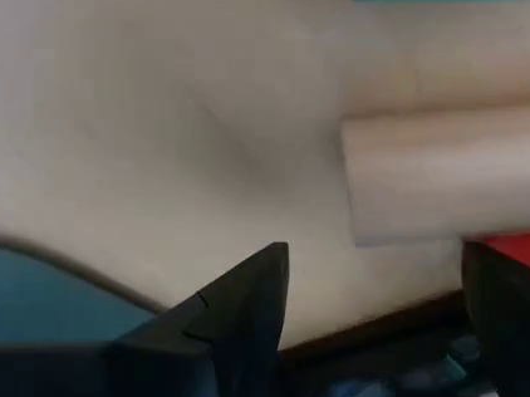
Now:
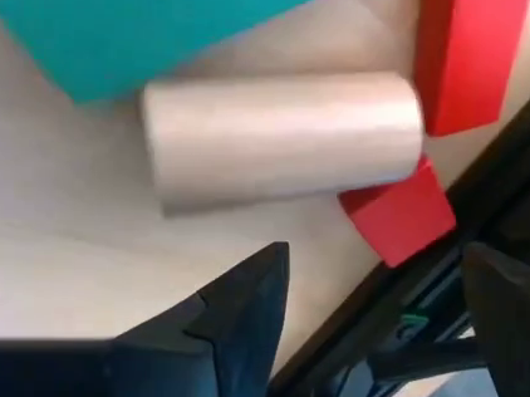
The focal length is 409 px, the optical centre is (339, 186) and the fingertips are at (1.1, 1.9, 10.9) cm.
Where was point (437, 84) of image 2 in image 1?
out of view
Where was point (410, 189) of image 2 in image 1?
out of view
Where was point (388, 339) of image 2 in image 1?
[416, 373]
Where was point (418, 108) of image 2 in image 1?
out of view
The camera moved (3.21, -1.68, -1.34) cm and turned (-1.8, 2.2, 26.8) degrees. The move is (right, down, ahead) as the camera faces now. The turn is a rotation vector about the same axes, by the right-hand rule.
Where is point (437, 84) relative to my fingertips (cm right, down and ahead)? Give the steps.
In image 1: out of view, so can't triangulate
Depth ≈ 11.2 cm
Right of the camera = (x - centre x) · depth / focal length = (437 - 339) · 11.2 / 409 = 2.7 cm
Down from the camera = (y - centre y) · depth / focal length = (84 - 186) · 11.2 / 409 = -2.8 cm
From the fingertips = (right, down, depth) - fingertips = (2.7, -2.8, 11.2) - (1.1, 1.9, 10.9) = (1.6, -4.7, 0.3) cm
If I closed now, would that point be between the fingertips? no
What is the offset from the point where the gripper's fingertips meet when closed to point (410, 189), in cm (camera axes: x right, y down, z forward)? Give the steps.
In image 1: out of view, so can't triangulate
Depth ≈ 13.6 cm
Right of the camera = (x - centre x) · depth / focal length = (410 - 339) · 13.6 / 409 = 2.4 cm
Down from the camera = (y - centre y) · depth / focal length = (189 - 186) · 13.6 / 409 = 0.1 cm
From the fingertips = (right, down, depth) - fingertips = (2.4, 0.1, 13.6) - (1.1, 1.9, 10.9) = (1.3, -1.8, 2.7) cm
If I closed now, would that point be between the fingertips? no
